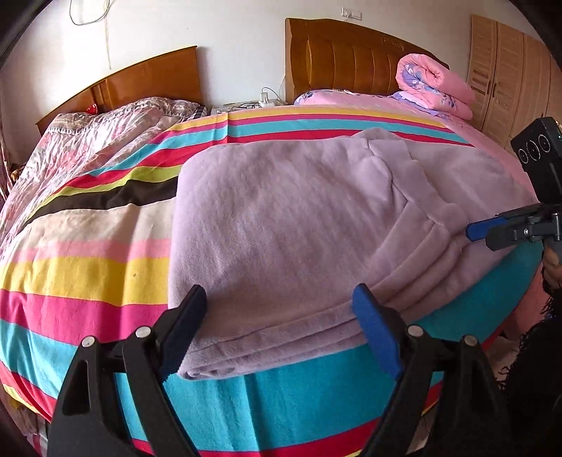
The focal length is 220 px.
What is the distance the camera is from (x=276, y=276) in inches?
5.16

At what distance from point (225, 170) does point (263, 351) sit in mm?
146

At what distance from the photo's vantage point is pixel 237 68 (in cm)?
117.2

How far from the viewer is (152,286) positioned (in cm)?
15.4

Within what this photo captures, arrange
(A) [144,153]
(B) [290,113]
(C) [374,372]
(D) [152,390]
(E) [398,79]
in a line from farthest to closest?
(E) [398,79] → (B) [290,113] → (A) [144,153] → (C) [374,372] → (D) [152,390]

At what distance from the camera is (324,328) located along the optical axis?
0.355 ft

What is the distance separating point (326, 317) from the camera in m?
0.110

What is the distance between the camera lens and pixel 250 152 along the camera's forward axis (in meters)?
0.198

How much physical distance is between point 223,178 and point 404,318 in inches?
7.03

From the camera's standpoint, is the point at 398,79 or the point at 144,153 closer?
the point at 144,153

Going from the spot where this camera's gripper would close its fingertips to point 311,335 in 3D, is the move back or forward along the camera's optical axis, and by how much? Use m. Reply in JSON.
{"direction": "back", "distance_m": 0.021}

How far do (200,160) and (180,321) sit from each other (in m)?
0.164

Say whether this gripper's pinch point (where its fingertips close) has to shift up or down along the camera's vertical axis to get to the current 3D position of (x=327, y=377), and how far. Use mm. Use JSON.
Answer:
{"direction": "down", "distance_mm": 56}

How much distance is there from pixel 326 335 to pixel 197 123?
1.570 feet

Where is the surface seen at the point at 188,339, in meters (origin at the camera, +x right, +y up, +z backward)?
(-0.042, -0.050, -0.085)

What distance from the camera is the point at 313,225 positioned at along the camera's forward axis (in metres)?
0.155

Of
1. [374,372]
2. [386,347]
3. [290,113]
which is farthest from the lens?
[290,113]

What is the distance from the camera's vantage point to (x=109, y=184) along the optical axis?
25.1cm

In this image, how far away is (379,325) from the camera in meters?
0.080

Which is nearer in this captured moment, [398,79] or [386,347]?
[386,347]

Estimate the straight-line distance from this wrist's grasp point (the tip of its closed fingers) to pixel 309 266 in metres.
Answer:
0.024

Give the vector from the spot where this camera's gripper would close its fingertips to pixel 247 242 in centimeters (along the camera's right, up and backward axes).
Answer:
(-2.1, 2.8, -1.1)

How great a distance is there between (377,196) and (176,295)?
0.571 feet

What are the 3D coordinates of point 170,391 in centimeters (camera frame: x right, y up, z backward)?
(-7.1, -10.3, -9.9)

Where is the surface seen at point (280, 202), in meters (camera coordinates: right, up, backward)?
(0.000, 0.022, -0.165)

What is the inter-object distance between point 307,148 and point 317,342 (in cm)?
18.3

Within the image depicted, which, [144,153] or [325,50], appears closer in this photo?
[144,153]
